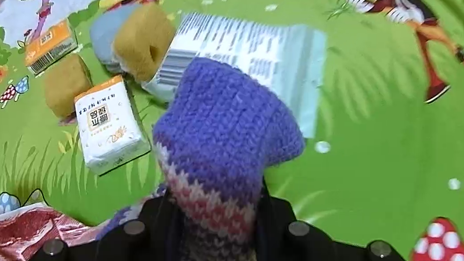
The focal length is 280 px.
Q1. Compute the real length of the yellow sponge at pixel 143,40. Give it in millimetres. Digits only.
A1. 60

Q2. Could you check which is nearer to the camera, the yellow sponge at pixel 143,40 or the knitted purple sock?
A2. knitted purple sock

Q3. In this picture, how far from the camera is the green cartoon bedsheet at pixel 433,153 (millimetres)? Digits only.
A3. 167

